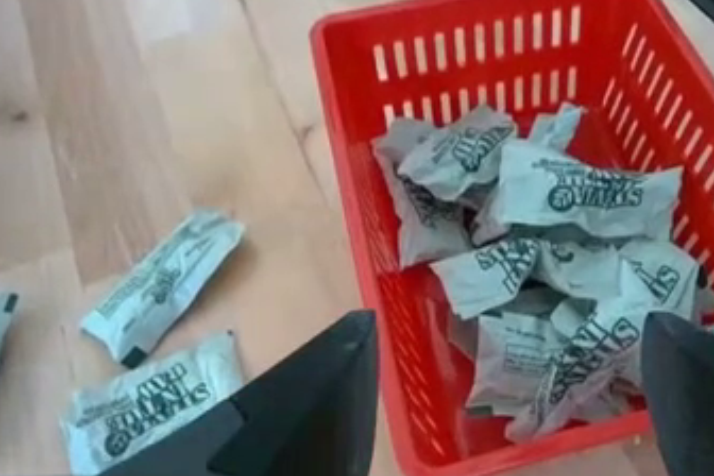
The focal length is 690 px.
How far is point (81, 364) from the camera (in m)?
0.22
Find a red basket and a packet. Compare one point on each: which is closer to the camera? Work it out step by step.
Red basket: pixel (521, 45), depth ≈ 24.3 cm
Packet: pixel (149, 300), depth ≈ 22.0 cm
Comparison: 22.0 < 24.3
Answer: packet
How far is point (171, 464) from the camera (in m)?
0.06
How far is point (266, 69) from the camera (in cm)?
29.2
